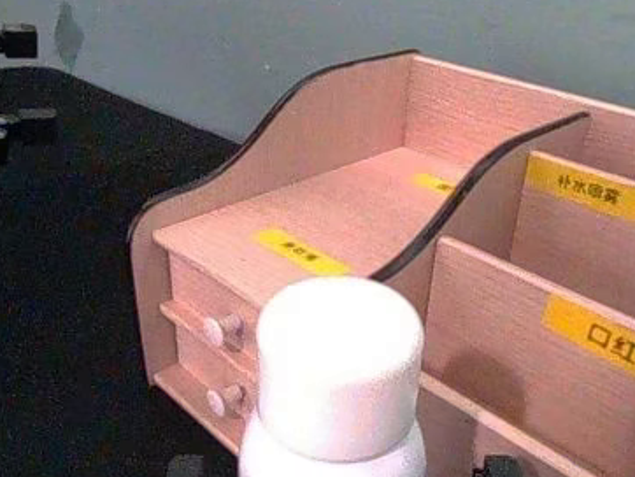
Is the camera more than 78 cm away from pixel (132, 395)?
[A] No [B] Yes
A
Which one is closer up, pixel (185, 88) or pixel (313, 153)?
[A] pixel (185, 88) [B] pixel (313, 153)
B
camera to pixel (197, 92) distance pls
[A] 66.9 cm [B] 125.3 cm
A
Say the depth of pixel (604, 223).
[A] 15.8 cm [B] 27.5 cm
B
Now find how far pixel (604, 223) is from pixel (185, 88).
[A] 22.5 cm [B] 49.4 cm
B
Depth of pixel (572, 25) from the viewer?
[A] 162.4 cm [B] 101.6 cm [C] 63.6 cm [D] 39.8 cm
D
